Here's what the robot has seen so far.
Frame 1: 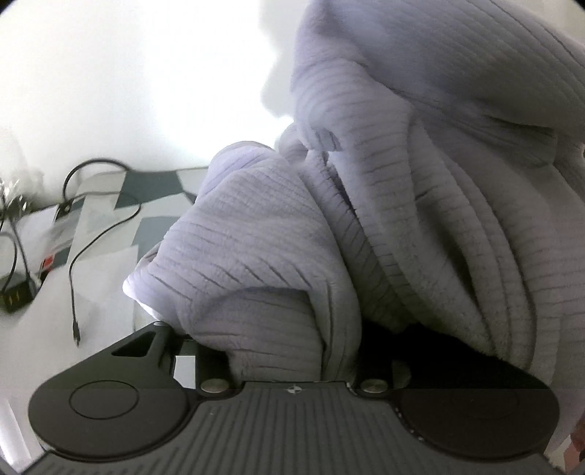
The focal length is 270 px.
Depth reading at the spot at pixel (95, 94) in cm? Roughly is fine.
26 cm
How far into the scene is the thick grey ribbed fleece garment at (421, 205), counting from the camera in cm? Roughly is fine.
7 cm
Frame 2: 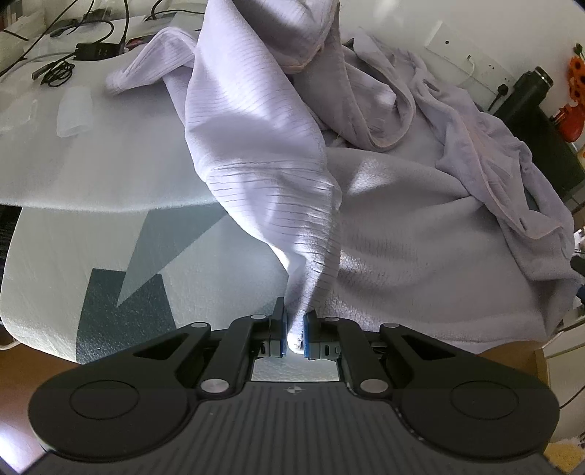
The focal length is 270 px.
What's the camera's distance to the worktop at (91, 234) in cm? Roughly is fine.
16 cm
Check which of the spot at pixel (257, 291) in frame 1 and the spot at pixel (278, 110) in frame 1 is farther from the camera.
The spot at pixel (278, 110) in frame 1
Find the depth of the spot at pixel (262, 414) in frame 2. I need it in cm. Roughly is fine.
5 cm
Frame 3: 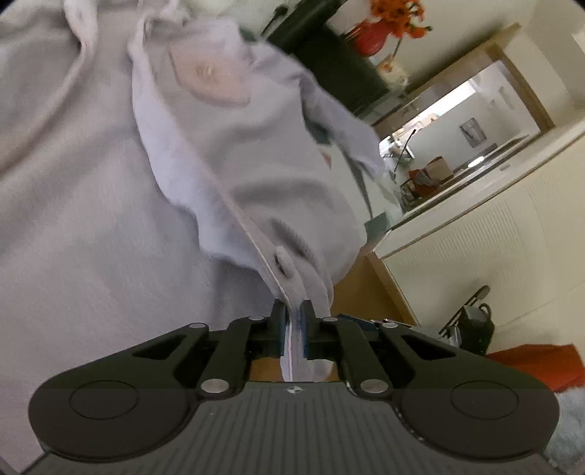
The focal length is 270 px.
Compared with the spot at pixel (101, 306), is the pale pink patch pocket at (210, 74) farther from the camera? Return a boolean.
True
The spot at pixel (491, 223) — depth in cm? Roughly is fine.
151 cm
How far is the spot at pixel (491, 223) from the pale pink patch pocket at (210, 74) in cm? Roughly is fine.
188 cm
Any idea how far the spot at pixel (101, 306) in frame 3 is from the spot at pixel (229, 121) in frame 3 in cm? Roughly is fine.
22 cm
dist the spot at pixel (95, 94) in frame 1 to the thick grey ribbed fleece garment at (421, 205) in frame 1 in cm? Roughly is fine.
41 cm
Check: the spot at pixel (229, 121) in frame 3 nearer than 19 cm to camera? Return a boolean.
False
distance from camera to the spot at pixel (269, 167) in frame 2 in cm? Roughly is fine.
14 cm
